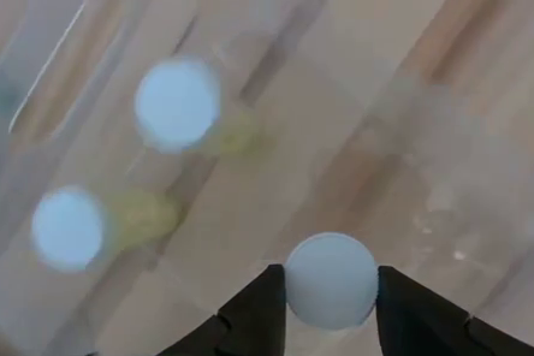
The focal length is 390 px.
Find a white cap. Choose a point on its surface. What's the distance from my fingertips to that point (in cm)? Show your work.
Where the fingertips would meet: at (335, 288), depth ≈ 11.0 cm
White cap: at (330, 279), depth ≈ 10.4 cm
Forward = object depth − fingertip depth = 10.4 − 11.0 = -0.6 cm
Right of the fingertips ≈ -0.2 cm
Down from the fingertips ≈ -0.3 cm
Total distance = √(forward² + right² + down²) = √((-0.6)² + (-0.2)² + (-0.3)²) = 0.7 cm
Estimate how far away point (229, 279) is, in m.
0.19
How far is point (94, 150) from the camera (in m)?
0.19
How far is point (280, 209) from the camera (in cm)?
18.5
